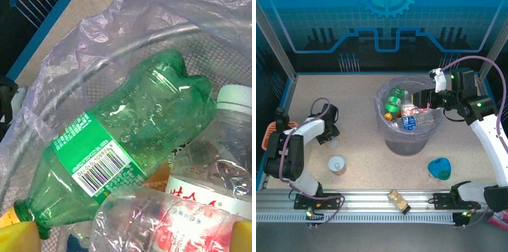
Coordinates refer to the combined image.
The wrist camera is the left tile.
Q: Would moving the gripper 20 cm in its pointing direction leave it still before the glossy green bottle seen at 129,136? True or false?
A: False
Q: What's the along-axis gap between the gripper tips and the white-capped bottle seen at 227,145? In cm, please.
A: 9.9 cm from the fingertips.
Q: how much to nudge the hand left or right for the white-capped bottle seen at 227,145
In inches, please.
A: 2.3 in right or so.
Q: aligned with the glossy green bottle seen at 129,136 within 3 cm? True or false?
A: True
